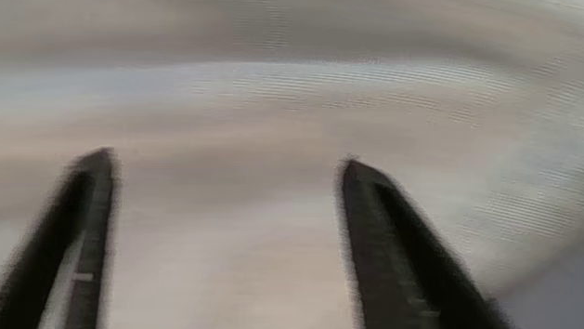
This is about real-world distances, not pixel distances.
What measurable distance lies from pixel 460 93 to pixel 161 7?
0.436ft

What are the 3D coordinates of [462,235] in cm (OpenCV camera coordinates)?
(6.8, 2.9, 25.8)

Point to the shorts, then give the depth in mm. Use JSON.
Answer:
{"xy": [229, 71], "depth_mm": 259}

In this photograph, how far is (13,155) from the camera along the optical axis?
27.5 centimetres

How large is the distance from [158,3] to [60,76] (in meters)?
0.057

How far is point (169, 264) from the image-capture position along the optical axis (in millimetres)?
280

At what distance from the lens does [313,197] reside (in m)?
0.264

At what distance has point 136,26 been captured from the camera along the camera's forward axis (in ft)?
0.887

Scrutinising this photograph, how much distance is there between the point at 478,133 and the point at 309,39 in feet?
0.253

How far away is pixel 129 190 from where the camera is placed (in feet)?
0.902

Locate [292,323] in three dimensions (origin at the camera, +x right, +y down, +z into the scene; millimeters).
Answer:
(0, 74, 278)

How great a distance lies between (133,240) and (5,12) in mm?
128

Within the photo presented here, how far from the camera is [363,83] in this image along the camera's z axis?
0.254m

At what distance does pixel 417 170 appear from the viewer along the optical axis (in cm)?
25.6

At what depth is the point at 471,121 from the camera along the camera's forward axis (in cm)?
25.2
